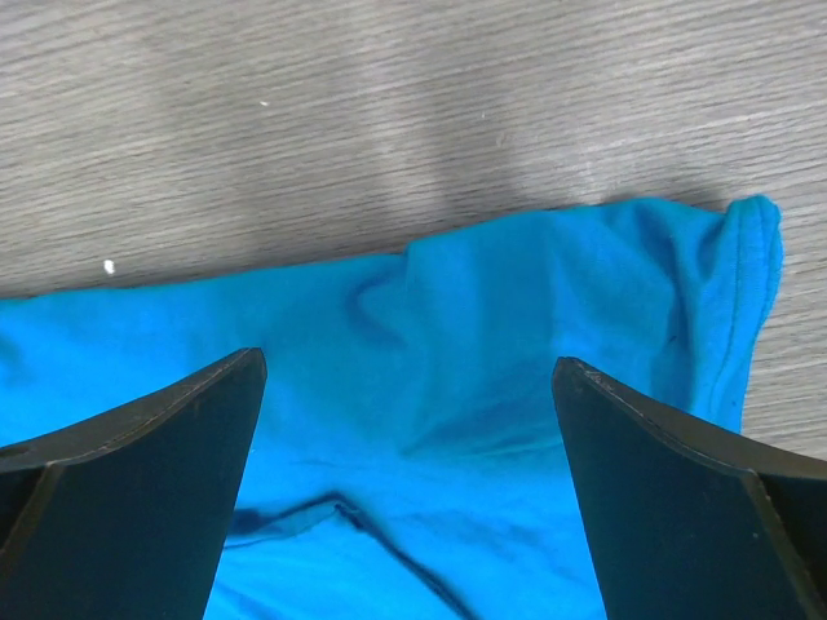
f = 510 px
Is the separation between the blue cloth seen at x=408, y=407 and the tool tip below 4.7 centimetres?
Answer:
yep
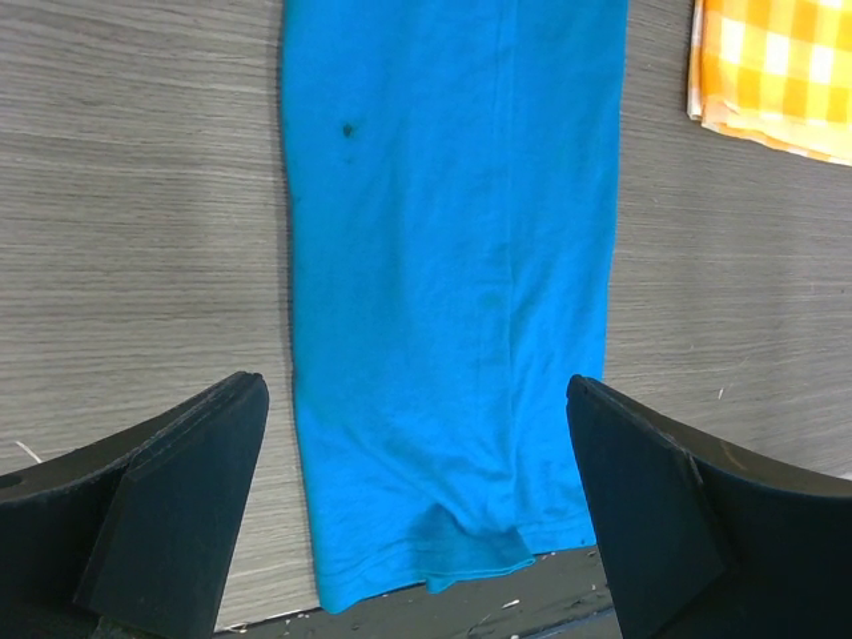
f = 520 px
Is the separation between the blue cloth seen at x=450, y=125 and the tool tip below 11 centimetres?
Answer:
nope
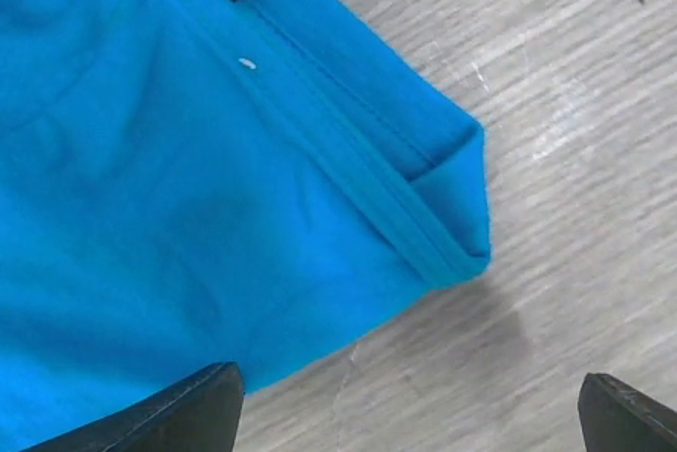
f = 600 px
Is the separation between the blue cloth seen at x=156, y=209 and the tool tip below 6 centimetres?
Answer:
nope
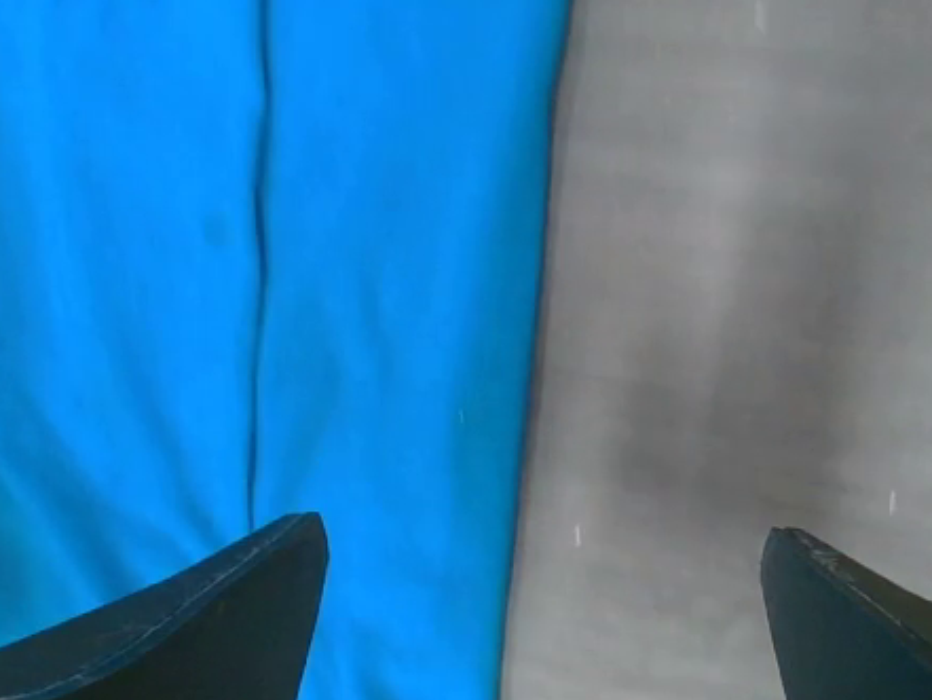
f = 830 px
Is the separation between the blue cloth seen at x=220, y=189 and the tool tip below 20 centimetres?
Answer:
yep
